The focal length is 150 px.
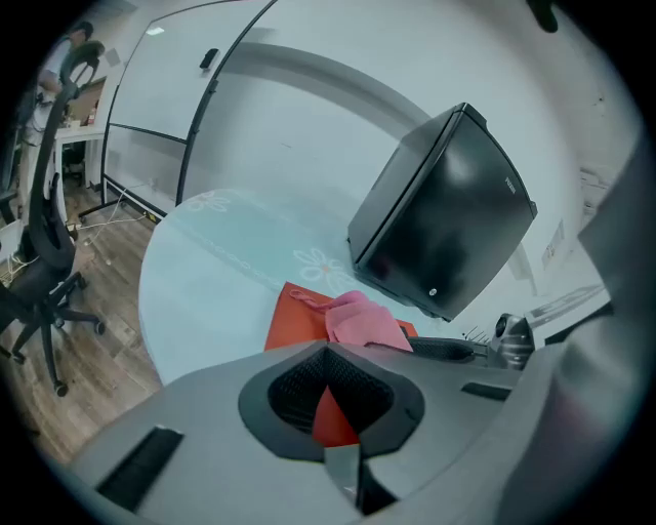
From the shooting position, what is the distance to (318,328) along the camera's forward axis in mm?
162

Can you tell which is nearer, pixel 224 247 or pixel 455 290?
pixel 224 247

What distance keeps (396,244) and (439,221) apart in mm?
105

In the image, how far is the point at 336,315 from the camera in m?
0.152

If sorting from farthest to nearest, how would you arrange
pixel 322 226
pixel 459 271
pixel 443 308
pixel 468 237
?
1. pixel 322 226
2. pixel 443 308
3. pixel 459 271
4. pixel 468 237

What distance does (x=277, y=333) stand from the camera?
0.446 feet

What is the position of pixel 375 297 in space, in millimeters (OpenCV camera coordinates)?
(111, 82, 349)

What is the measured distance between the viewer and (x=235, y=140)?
2.237 ft

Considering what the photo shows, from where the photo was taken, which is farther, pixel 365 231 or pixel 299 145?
pixel 299 145

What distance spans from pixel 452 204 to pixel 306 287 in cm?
33.5

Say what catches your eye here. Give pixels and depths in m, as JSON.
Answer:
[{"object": "book", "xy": [292, 317], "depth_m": 0.159}]

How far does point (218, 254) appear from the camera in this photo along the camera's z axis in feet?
0.700

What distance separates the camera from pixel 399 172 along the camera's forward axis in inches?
14.01

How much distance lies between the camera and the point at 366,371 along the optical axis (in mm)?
66

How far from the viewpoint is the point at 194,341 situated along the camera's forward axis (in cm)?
11.0

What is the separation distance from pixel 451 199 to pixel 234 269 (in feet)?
1.368

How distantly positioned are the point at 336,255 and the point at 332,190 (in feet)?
1.809

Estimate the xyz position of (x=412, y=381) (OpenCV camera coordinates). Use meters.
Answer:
(0.037, 0.052, 0.053)
